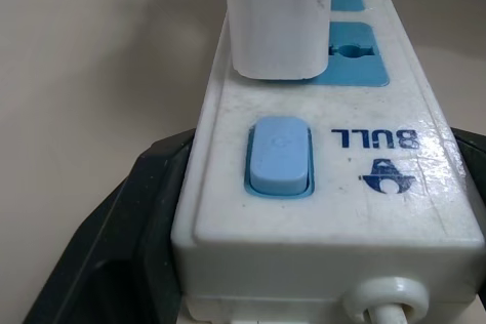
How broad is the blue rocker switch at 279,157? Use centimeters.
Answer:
1.3 centimeters
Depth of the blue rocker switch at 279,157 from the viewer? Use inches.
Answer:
3.0 inches
